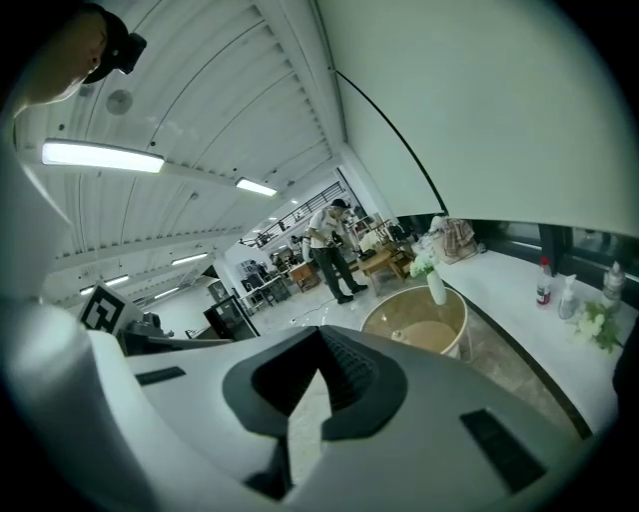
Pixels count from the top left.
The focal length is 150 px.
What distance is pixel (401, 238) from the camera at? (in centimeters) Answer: It's roughly 182.9 centimeters from the lens.
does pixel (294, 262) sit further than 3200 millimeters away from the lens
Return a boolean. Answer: true
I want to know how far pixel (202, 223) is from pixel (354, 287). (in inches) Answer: 143.6 inches or so.
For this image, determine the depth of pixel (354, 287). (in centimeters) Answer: 250.9 centimeters, roughly.
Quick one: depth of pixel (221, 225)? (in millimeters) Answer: Somewhere near 3690 millimeters.
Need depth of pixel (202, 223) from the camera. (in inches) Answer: Roughly 117.9 inches from the viewpoint.
